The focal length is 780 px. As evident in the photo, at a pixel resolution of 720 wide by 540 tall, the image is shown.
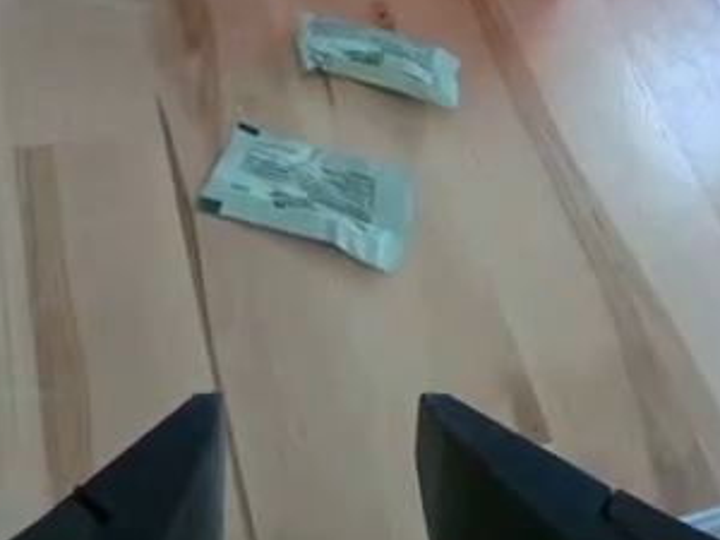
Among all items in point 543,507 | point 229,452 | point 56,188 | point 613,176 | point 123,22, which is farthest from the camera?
point 613,176

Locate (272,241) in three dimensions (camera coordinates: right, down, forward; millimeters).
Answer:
(-26, -8, 223)

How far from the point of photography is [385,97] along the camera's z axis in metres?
0.26

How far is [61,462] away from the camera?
178mm

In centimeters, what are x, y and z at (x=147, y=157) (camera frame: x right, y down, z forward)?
(-6.3, -3.3, 22.5)

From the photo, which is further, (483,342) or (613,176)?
(613,176)

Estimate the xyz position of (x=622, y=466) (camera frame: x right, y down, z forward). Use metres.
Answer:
(0.070, 0.053, 0.218)

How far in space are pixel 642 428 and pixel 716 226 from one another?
0.08m

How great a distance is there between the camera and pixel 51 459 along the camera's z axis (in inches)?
6.98

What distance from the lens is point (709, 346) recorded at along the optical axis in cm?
24.6

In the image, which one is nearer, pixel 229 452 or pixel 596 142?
pixel 229 452

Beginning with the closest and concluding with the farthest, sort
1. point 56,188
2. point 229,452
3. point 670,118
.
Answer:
1. point 229,452
2. point 56,188
3. point 670,118

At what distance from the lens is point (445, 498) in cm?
9.4

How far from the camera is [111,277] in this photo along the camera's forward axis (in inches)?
8.02

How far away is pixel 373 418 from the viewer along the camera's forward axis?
0.20m

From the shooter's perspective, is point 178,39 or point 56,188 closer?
point 56,188

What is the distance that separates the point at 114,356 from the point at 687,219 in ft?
0.62

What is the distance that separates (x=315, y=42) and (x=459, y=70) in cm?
5.3

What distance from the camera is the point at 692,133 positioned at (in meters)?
0.29

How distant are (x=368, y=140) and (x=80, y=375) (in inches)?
4.55

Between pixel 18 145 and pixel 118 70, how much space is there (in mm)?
41

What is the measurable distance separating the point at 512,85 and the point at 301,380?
135mm

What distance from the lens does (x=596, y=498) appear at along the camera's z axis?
7.6 centimetres
